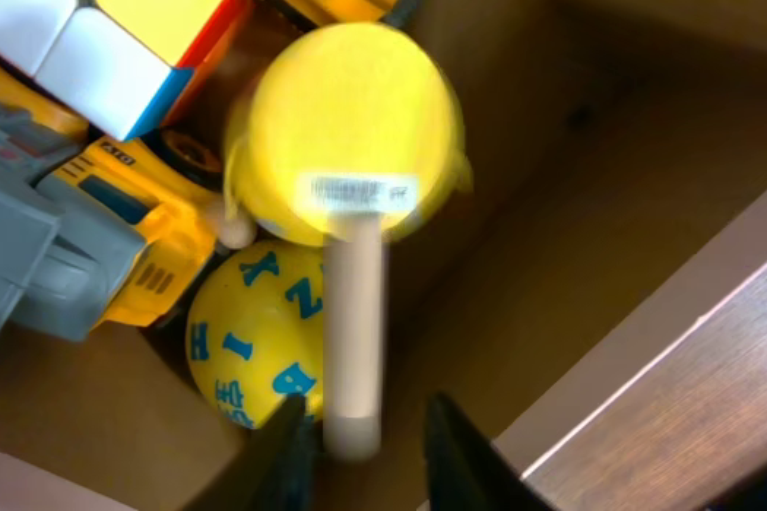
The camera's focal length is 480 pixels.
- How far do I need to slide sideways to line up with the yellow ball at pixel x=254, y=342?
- 3.2 centimetres left
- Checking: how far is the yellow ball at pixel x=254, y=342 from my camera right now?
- ~13.6 centimetres
